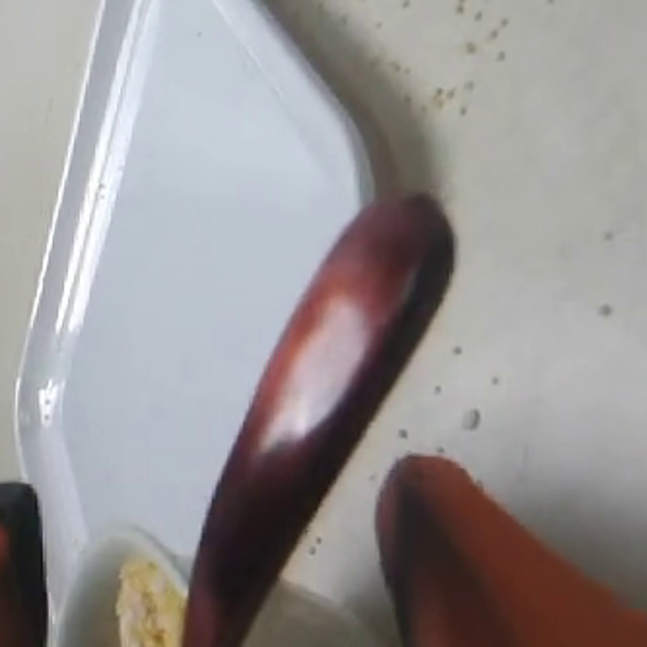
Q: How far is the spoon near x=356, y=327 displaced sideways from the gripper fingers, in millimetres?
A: My estimate is 11 millimetres to the right.
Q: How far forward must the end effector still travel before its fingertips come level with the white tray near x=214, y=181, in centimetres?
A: Approx. 16.4 centimetres.
